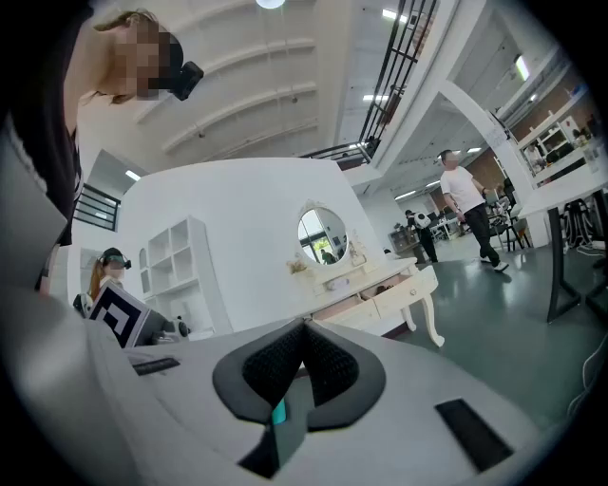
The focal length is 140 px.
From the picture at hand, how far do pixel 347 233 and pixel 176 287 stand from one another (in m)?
1.70

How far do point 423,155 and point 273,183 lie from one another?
4.35 m

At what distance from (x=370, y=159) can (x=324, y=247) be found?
3.35m

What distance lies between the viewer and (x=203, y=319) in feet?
3.69

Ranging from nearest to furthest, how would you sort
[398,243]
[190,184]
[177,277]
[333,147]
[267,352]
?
1. [267,352]
2. [177,277]
3. [190,184]
4. [333,147]
5. [398,243]

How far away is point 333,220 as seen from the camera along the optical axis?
1.37m

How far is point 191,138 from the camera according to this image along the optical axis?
10.175 feet

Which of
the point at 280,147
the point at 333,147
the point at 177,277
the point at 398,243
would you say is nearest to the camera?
the point at 177,277

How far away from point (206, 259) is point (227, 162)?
1228 mm

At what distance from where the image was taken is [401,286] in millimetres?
625

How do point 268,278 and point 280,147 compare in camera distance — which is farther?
point 280,147

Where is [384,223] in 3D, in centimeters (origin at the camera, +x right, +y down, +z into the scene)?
(252.5, -62.5, 418.8)

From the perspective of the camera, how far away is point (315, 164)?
1507 mm

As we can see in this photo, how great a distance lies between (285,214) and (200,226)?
0.94 metres

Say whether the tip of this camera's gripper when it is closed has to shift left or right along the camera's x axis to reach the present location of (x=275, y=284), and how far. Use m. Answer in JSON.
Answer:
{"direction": "left", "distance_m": 0.263}

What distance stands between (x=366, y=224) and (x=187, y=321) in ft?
6.75

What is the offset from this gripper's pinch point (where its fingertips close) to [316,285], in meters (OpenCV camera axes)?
(0.106, 0.287, 1.023)

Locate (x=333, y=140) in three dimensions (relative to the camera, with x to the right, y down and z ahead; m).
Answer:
(1.050, -3.667, 4.451)

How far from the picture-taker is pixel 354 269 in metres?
1.14

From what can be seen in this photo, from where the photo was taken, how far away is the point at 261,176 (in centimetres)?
148.9

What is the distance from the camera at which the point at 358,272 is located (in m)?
1.18

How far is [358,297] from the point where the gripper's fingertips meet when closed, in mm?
889

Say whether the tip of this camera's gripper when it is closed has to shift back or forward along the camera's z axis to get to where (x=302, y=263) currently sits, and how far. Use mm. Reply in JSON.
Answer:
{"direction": "forward", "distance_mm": 960}

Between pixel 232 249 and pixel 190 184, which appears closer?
pixel 232 249

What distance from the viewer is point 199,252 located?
46.94 inches

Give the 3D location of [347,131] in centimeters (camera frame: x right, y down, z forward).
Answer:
(152.6, -400.7, 426.5)

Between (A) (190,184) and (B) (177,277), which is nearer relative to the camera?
(B) (177,277)
